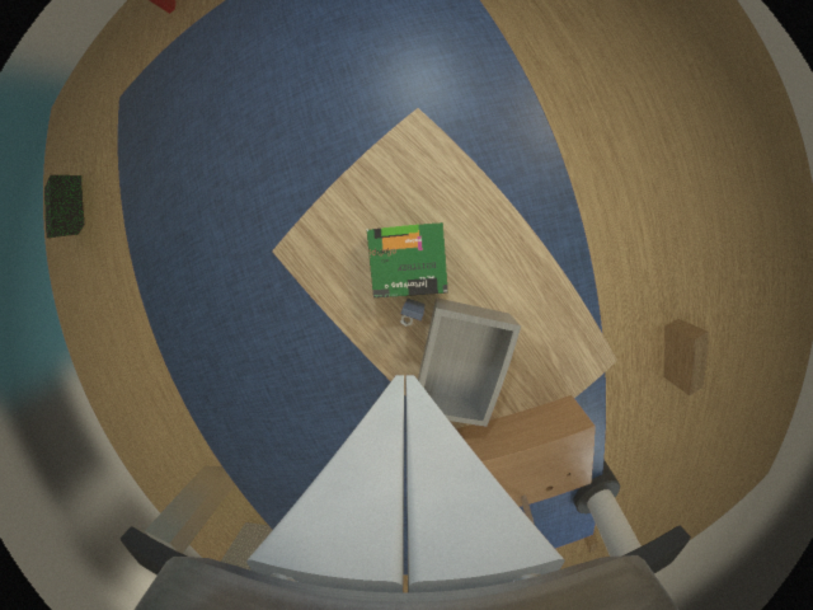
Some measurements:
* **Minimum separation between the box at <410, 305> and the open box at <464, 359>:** 1.1 cm
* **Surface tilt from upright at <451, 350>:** 90°
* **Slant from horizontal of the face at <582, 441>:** 0°
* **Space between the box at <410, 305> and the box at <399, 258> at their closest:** 0.8 cm
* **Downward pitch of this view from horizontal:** 76°
